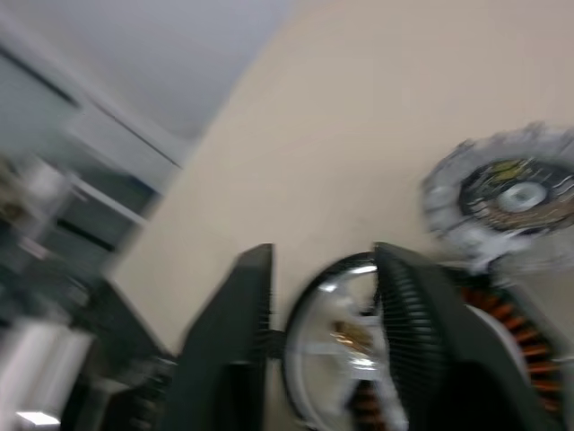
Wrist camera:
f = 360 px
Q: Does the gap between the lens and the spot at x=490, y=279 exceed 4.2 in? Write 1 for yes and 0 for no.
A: 1
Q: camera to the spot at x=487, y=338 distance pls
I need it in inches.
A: 2.4 in
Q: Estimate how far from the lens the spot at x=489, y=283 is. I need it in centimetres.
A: 14.7 cm
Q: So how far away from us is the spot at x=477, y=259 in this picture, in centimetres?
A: 15.3 cm
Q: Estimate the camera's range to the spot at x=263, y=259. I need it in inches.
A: 3.4 in
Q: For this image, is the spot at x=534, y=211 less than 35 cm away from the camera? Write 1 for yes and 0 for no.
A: 1
